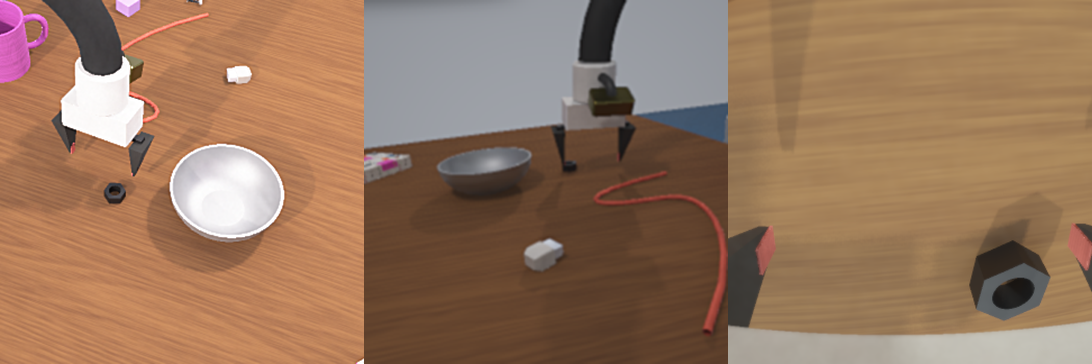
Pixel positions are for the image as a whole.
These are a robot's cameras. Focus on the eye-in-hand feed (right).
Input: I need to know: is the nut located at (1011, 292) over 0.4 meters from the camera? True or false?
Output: false
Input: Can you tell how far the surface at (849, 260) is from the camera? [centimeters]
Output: approximately 14.3 centimeters
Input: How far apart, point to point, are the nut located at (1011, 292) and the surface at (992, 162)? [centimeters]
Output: approximately 5.6 centimeters
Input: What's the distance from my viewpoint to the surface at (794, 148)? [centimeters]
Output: approximately 12.0 centimeters
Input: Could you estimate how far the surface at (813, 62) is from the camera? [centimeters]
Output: approximately 10.8 centimeters
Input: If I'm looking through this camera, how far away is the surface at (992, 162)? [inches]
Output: approximately 5.1 inches
